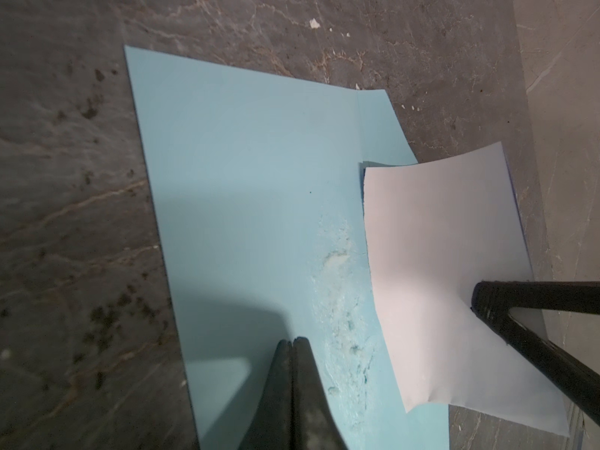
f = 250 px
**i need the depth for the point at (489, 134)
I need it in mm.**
280

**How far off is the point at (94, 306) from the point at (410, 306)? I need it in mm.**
140

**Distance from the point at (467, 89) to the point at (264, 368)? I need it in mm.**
294

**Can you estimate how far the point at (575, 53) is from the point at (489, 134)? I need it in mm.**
323

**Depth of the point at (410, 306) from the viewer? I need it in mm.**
143

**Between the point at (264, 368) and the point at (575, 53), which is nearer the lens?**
point at (264, 368)

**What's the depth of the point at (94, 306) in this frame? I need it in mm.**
65

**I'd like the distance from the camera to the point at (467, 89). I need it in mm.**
248

